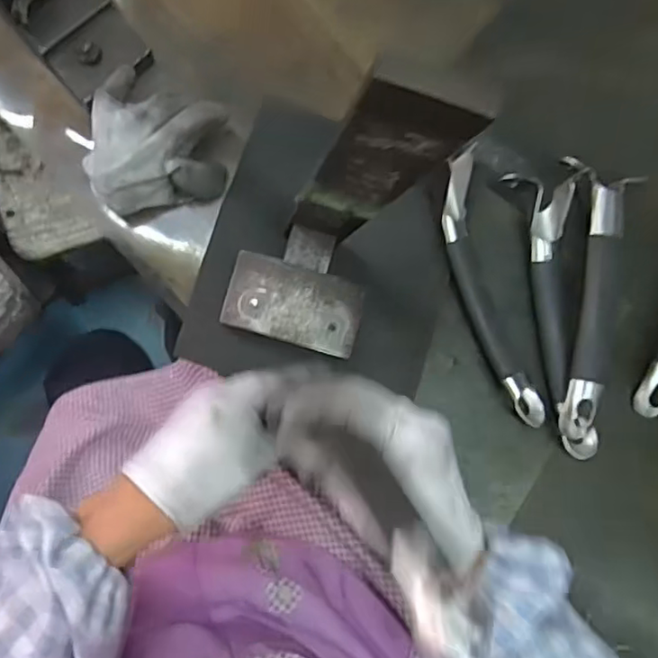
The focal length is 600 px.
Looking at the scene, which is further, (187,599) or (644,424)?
(644,424)

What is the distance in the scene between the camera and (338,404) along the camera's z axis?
0.317 metres

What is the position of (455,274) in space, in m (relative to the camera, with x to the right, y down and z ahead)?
(0.096, -0.042, 0.459)

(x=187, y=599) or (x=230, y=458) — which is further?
(x=187, y=599)

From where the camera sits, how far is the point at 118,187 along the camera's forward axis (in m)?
0.386

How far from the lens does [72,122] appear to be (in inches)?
16.91

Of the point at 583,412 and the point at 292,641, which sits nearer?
the point at 292,641

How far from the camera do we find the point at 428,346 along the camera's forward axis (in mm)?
464

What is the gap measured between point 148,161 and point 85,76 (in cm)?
9.6

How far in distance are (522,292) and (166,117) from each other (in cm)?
29.5

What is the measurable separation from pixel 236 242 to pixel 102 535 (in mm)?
223

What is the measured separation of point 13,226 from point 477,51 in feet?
2.069

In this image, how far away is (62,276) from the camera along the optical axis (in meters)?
1.143

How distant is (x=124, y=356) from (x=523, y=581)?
0.542 meters

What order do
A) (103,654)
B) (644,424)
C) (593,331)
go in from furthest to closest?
1. (644,424)
2. (593,331)
3. (103,654)

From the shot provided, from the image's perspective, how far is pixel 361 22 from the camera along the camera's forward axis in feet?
1.587

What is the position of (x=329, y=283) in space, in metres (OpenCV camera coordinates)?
(0.000, -0.031, 0.402)

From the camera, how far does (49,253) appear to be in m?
0.811

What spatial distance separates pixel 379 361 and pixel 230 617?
20.3 centimetres

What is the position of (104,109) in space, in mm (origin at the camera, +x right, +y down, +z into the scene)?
(-143, -141, 379)

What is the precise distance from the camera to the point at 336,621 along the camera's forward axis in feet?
1.367

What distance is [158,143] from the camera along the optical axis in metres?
0.379

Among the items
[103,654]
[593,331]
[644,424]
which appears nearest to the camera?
[103,654]
